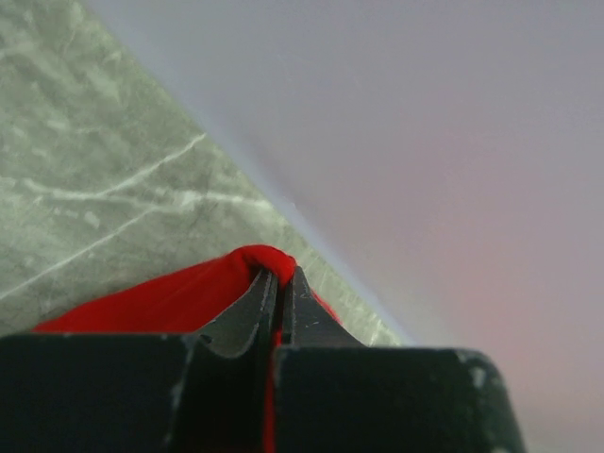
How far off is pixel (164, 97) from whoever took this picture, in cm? 22.6 cm
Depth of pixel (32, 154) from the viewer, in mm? 177 mm
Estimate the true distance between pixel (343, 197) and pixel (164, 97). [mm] 130 mm
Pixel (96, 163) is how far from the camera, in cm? 19.6 cm
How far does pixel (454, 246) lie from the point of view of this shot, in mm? 242 mm
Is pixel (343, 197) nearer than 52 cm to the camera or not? yes
